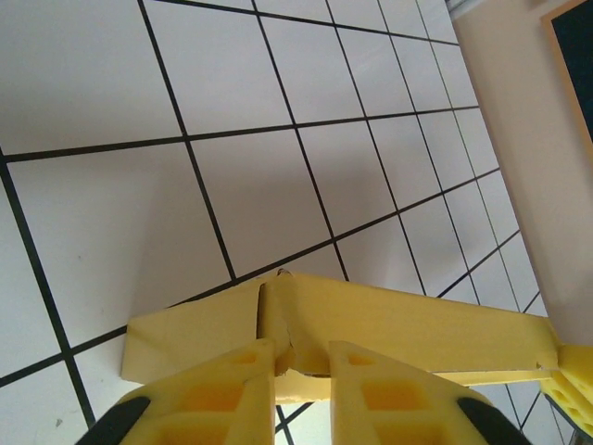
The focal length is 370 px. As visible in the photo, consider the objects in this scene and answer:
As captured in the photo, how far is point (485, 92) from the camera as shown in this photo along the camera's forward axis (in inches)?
22.97

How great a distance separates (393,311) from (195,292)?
136 millimetres

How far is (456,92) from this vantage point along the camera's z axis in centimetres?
51.9

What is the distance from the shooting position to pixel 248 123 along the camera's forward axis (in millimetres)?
276

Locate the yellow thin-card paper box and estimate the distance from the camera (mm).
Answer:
(417, 324), 132 mm

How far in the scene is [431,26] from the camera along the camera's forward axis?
0.512 meters

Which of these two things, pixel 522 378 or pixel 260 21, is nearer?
pixel 522 378

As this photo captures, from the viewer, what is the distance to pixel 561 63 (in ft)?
1.677

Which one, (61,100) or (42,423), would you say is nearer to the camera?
(42,423)

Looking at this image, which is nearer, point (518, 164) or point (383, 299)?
point (383, 299)

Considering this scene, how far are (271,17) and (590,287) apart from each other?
1.927 ft

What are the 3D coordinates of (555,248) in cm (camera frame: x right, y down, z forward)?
(40.6, 3.8, 56.5)

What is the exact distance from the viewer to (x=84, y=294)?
0.188 meters

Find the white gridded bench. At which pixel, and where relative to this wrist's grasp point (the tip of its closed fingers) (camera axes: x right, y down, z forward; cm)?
(111,83), offset (-11.1, -11.8, 12.4)

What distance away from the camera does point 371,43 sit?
0.405 meters

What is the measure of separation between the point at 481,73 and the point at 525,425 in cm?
50.7

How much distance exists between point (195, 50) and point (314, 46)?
0.423 ft

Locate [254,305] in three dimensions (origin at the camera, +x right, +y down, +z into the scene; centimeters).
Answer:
(-1.2, 2.5, 11.2)

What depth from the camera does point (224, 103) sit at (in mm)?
266
